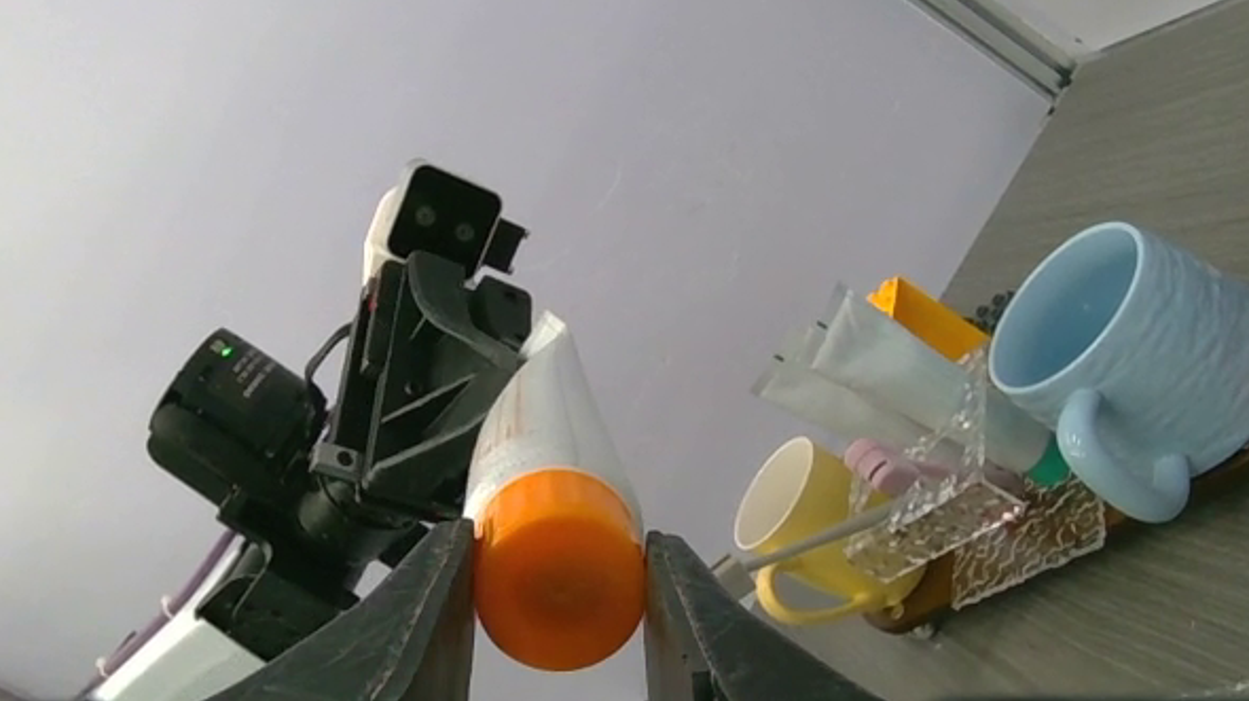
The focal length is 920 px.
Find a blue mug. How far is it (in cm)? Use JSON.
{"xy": [1142, 348], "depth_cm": 38.2}
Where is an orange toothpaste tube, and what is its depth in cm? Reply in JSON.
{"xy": [549, 492], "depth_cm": 14.0}
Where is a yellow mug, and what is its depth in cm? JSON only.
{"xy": [799, 492], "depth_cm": 54.3}
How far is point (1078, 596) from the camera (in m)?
0.48
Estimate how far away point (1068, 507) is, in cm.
47.1
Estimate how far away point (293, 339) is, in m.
0.84
